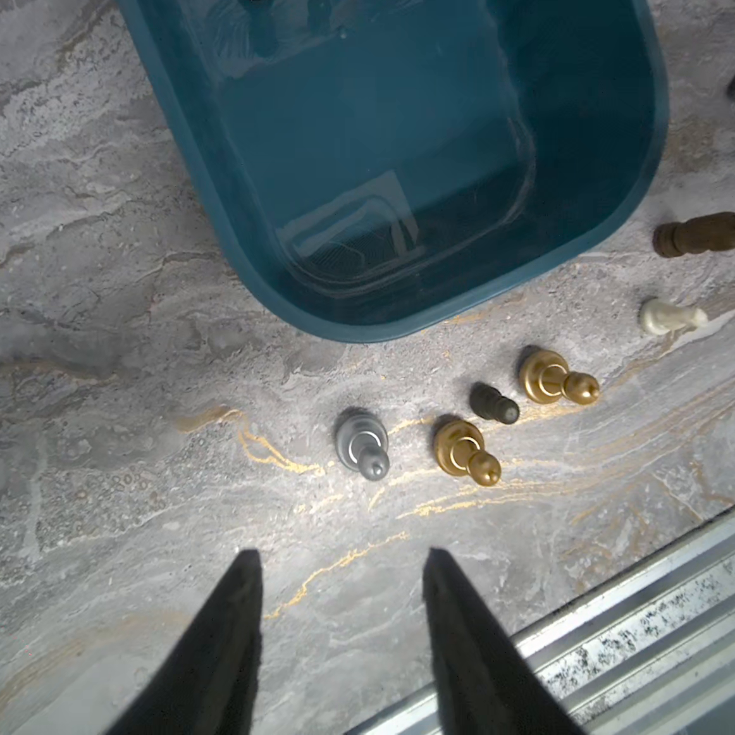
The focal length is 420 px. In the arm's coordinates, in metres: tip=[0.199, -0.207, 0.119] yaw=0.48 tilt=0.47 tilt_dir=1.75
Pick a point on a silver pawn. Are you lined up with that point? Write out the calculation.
Silver pawn: at (362, 442)
Spot straight below the gripper: (314, 442)
Offset right in the picture ≈ 0.020 m
Offset up in the picture ≈ 0.004 m
Picture right, in the arm's axes = (cos(yaw), sin(yaw)) = (cos(0.48), sin(0.48)) = (0.887, 0.462)
Picture up, in the arm's axes = (-sin(yaw), cos(yaw)) = (-0.462, 0.887)
Move = offset right × picture right + offset up × picture up = 0.020 × (0.887, 0.462) + 0.004 × (-0.462, 0.887) = (0.016, 0.013) m
Goal = tip + move = (0.199, -0.207) + (0.016, 0.013) = (0.215, -0.194) m
Distance to move = √(0.016² + 0.013²) = 0.021 m
Lined up (within 0.02 m)? 0.021 ≥ 0.02, so no
